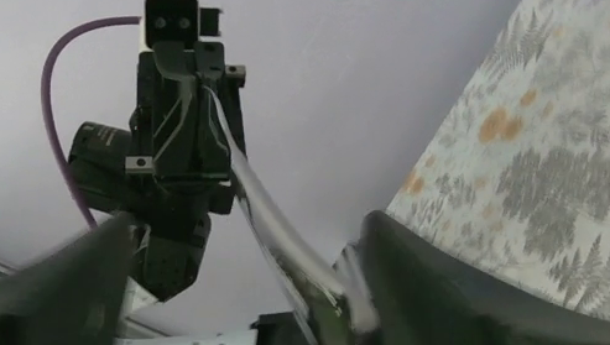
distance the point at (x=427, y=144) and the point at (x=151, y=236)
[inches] Roughly 20.0 inches.
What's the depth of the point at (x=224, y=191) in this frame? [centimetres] 43.0 centimetres or so.
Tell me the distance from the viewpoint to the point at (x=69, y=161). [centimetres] 40.9 centimetres or so.
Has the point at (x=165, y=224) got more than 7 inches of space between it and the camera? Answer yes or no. Yes
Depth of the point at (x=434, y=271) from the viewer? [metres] About 0.101 metres from the camera.
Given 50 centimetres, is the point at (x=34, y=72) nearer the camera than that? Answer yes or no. No
